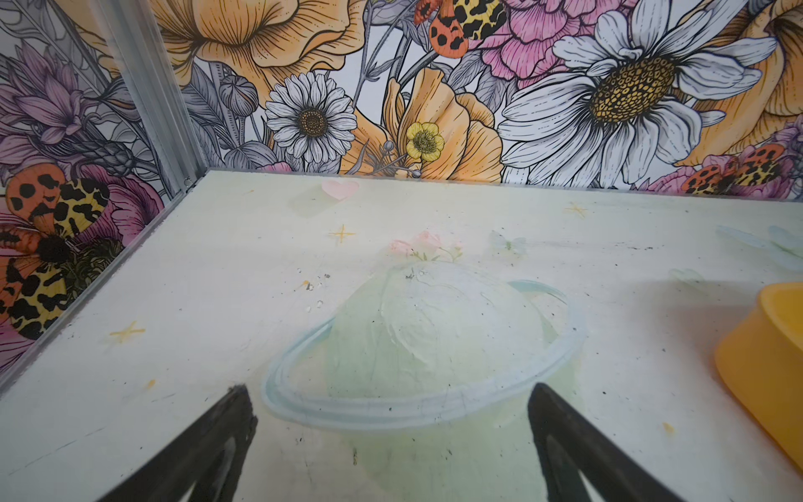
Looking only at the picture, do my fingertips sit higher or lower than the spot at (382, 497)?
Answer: In the picture, the fingertips appear higher than the spot at (382, 497).
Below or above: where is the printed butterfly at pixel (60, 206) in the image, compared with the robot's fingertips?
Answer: The printed butterfly at pixel (60, 206) appears above the robot's fingertips in the image.
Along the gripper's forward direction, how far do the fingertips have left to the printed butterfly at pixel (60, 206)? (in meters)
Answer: 0.199 meters along the approach axis.
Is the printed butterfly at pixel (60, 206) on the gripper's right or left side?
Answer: Left, that's it.
